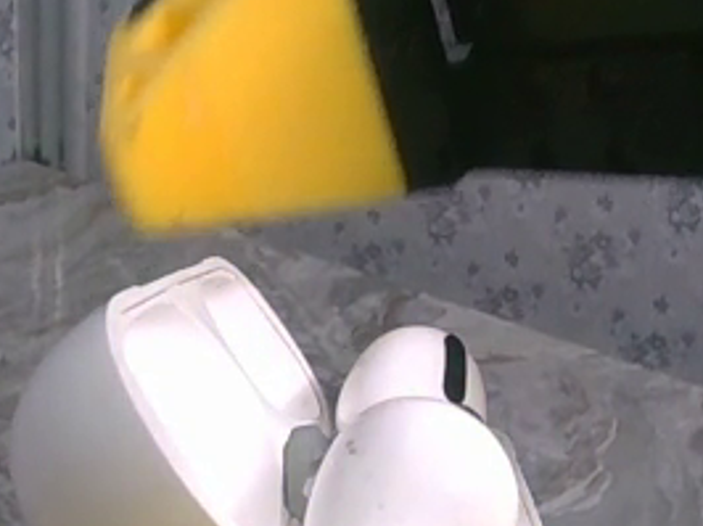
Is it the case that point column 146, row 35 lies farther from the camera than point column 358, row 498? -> Yes
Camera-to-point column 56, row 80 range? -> 899mm
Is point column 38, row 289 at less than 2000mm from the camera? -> Yes
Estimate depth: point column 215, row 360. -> 82mm
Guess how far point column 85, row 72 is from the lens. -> 902mm
